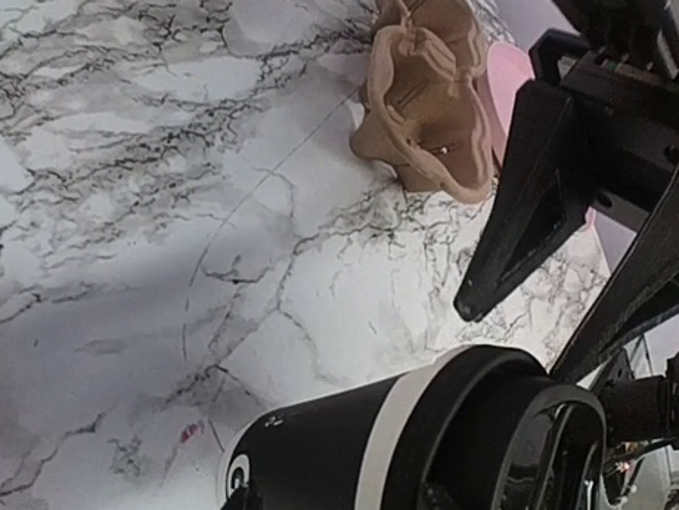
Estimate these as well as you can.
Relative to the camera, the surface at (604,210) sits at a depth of 179 millimetres.
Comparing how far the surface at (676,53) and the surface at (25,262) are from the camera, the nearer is the surface at (676,53).
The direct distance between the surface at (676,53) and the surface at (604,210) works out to 95 millimetres.
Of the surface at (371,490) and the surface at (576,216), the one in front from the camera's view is the surface at (371,490).
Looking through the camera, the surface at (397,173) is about 298 millimetres away.
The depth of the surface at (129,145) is 194 millimetres.
